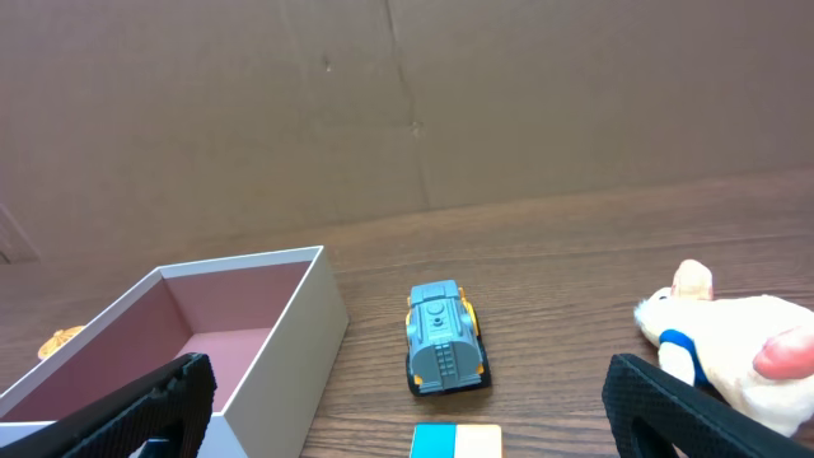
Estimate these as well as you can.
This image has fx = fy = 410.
How wide is the grey-and-yellow toy truck at x=444, y=336 where the fingers would close on it? Tell me briefly. -> The grey-and-yellow toy truck at x=444, y=336 has a width of 53 millimetres.
What's the camera's distance to the grey-and-yellow toy truck at x=444, y=336? Tell me briefly. -> The range from the camera to the grey-and-yellow toy truck at x=444, y=336 is 285 millimetres.
What's the z-distance of the plush duck at x=737, y=350 from the camera? Tell me briefly. -> The z-distance from the camera to the plush duck at x=737, y=350 is 237 millimetres.
Sanity check: how long is the grey-and-yellow toy truck at x=444, y=336 really? Tell me briefly. -> Measured along its longest side, the grey-and-yellow toy truck at x=444, y=336 is about 84 millimetres.
